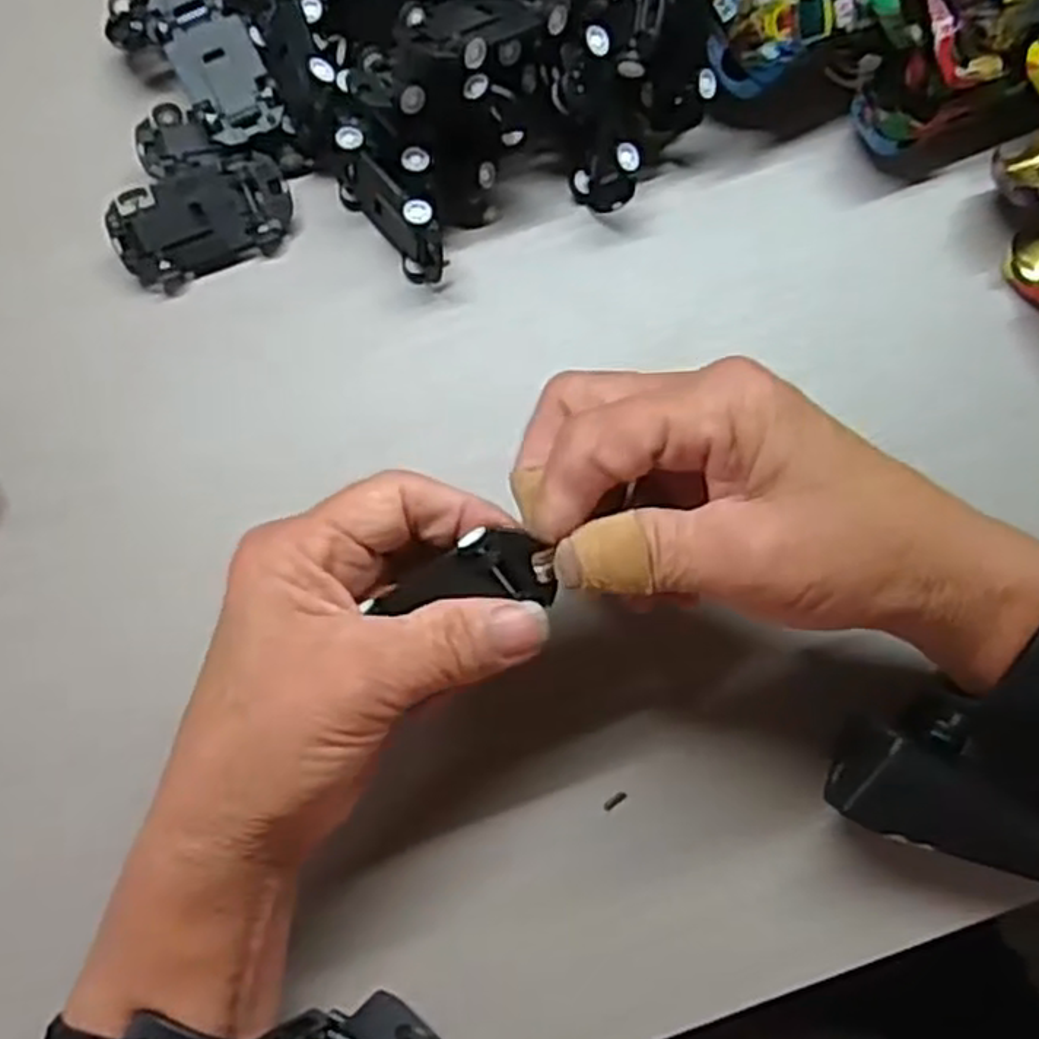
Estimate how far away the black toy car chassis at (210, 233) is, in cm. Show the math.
Edge pixels: (117, 254), (288, 191)
Actual size ~ 6.7 cm
Size in the image = sqrt((288 - 117)**2 + (254 - 191)**2) = 182 px
Focal length ~ 960 px
Depth = focal length * actual size / size in the image = 960 * 6.7 / 182 = 35.3 cm
